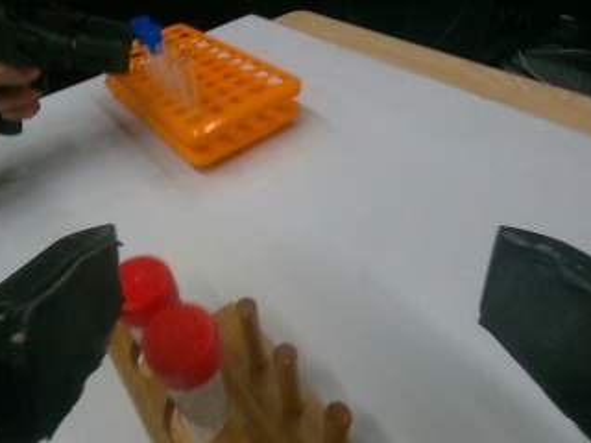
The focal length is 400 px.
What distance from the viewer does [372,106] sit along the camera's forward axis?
1.361 feet

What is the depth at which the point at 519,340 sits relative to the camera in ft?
0.263

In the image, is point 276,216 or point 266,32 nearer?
point 276,216

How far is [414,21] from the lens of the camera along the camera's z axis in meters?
1.490

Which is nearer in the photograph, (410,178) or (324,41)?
(410,178)

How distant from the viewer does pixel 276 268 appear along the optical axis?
0.922ft

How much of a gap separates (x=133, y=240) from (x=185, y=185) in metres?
0.071

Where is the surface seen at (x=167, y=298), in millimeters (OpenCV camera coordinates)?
(-37, 22, 114)

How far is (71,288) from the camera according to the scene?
6.5cm

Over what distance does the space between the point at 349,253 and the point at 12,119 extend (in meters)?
0.317

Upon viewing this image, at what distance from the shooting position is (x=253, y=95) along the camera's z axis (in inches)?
14.07

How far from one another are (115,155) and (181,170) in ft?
0.270

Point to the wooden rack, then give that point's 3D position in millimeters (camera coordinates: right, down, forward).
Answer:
(257, 395), at (-19, 88, 201)

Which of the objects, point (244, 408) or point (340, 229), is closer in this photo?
point (244, 408)

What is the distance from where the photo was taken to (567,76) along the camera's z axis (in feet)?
5.348

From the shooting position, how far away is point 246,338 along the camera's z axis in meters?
0.186

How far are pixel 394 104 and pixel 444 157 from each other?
0.313 feet

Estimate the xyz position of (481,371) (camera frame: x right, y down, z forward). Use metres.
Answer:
(0.099, 0.081, 0.225)
